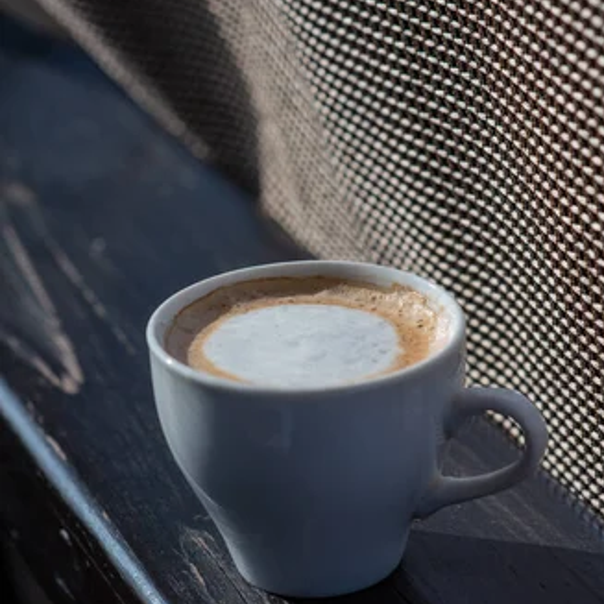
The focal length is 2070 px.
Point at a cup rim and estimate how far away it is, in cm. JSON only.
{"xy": [298, 270], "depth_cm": 63.1}
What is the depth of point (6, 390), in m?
0.714
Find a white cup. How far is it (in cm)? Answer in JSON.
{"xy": [327, 447], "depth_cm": 55.9}
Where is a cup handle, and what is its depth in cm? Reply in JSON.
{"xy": [497, 475], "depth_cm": 60.2}
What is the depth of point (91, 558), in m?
0.636
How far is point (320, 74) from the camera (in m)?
0.703
